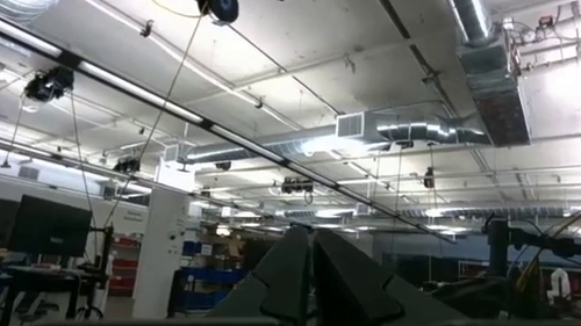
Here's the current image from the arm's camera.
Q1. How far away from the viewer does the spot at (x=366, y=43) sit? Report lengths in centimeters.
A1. Roughly 284.0 centimeters.

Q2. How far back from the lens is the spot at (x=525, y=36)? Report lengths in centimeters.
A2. 254.2 centimeters from the camera.

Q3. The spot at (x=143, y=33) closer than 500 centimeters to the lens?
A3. yes

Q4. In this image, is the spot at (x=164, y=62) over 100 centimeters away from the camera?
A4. yes

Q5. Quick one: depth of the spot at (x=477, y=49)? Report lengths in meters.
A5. Roughly 2.268 meters from the viewpoint.

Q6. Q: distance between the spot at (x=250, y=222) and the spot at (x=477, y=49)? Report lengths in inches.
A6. Somewhere around 139.4 inches.

